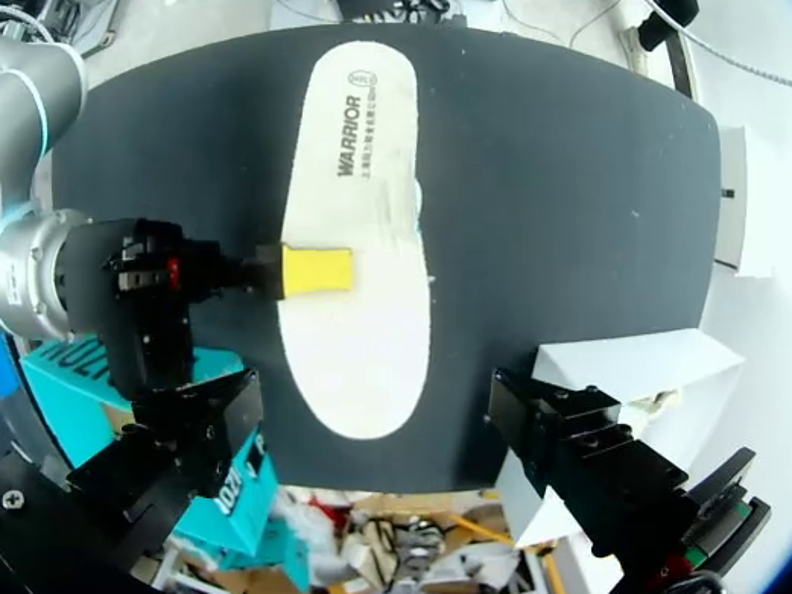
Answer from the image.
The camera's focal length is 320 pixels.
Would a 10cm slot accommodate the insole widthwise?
Yes
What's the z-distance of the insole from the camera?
The camera is 17.3cm from the insole.
